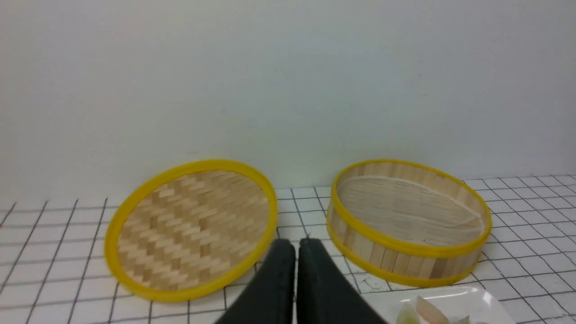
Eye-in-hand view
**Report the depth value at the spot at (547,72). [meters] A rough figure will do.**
Its depth is about 0.78 m.

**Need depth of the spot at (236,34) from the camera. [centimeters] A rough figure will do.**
Roughly 62 cm.

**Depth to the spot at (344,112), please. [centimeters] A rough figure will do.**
Roughly 73 cm from the viewpoint.

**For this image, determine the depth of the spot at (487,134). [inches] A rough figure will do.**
The spot at (487,134) sits about 33 in away.

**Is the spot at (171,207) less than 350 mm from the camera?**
no

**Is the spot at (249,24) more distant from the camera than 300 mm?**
yes

